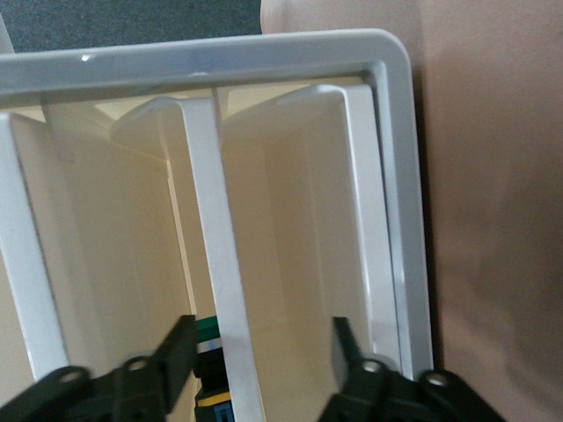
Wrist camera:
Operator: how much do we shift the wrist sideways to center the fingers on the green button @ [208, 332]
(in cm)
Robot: Left 3.0 centimetres
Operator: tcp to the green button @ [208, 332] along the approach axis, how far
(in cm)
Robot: 1.4 centimetres
